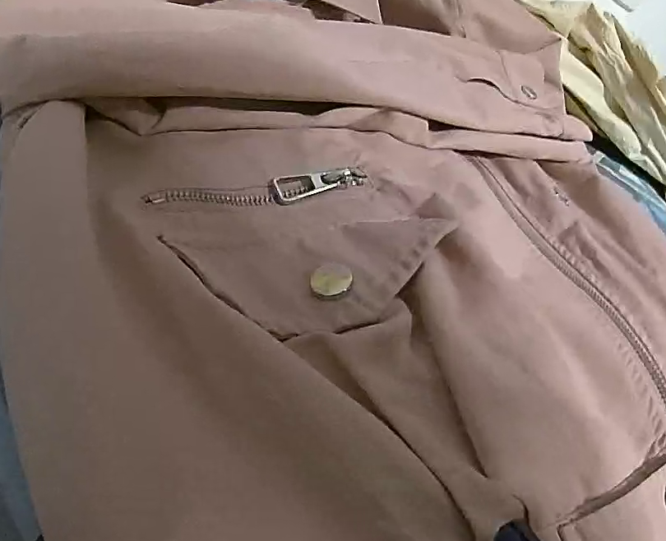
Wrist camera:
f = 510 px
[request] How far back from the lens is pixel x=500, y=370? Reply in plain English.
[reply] The depth of pixel x=500, y=370 is 155 mm.
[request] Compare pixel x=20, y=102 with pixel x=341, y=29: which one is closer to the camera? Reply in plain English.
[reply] In the depth comparison of pixel x=20, y=102 and pixel x=341, y=29, the closer one is pixel x=20, y=102.
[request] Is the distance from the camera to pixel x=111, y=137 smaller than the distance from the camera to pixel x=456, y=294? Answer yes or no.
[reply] no
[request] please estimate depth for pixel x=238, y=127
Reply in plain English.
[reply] Along the camera's viewing axis, pixel x=238, y=127 is 233 mm out.
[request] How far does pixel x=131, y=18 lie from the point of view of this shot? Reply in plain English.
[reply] Measured from the camera, pixel x=131, y=18 is 211 mm away.
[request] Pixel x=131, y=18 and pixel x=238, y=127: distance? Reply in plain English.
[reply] Measured in 3D, the distance from pixel x=131, y=18 to pixel x=238, y=127 is 79 mm.
